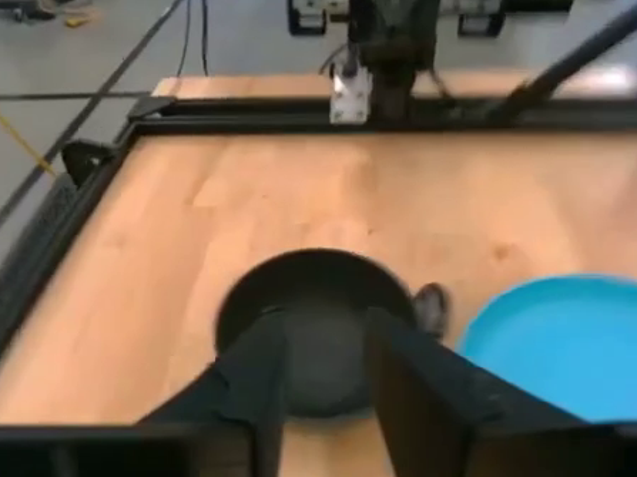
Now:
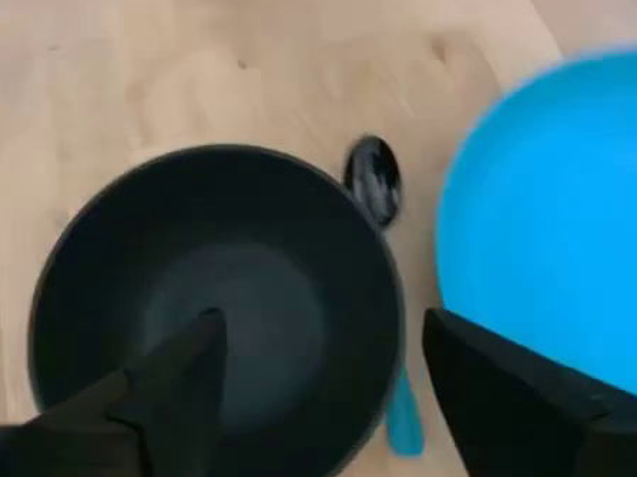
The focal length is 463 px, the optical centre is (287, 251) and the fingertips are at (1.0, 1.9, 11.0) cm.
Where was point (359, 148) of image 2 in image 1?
[429, 288]
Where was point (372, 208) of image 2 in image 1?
[426, 320]
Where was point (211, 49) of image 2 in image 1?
[355, 218]
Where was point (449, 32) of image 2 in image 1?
[510, 247]
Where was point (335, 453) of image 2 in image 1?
[343, 409]
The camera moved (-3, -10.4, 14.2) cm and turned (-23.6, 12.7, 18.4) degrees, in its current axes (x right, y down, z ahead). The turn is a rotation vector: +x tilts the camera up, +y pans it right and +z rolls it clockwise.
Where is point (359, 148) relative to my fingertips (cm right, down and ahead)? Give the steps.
Match in image 1: (429, 288)
Lens distortion: small
Without the rotation = (429, 288) rotated by (23.6, -12.7, -18.4) degrees = (301, 64)
Shift in y = 64 - 148 = -84 px
Pixels from centre = 64 - 251 = -187 px
Depth = (focal length * move down - pixels from centre * move ahead) / shift = (463 * (-10.4) - (-187) * 14.2) / (-84) = (-4815.2 - (-2655.4)) / (-84) = -2159.8 / (-84) = 25.7 cm
Right of the camera = (x - centre x) * depth / focal length = (359 - 287) * 25.7 / 463 = 4.0 cm
Down from the camera = (y - centre y) * depth / focal length = (148 - 251) * 25.7 / 463 = -5.7 cm
Offset = (right, down, depth) - fingertips = (4.0, -5.7, 25.7) - (1.0, 1.9, 11.0) = (3.0, -7.6, 14.7) cm
If I closed now, would that point be between the fingertips? no
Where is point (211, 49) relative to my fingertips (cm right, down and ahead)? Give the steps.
Match in image 1: (355, 218)
Lens distortion: small
Without the rotation = (355, 218) rotated by (23.6, -12.7, -18.4) degrees = (205, 6)
Shift in y = 6 - 49 = -43 px
Pixels from centre = 6 - 251 = -245 px
Depth = (focal length * move down - pixels from centre * move ahead) / shift = (463 * (-10.4) - (-245) * 14.2) / (-43) = (-4815.2 - (-3479)) / (-43) = -1336.2 / (-43) = 31.1 cm
Right of the camera ~ -5.1 cm
Down from the camera ~ -13.8 cm
Offset = (right, down, depth) - fingertips = (-5.1, -13.8, 31.1) - (1.0, 1.9, 11.0) = (-6.1, -15.7, 20.1) cm
If I closed now, would that point be between the fingertips? no
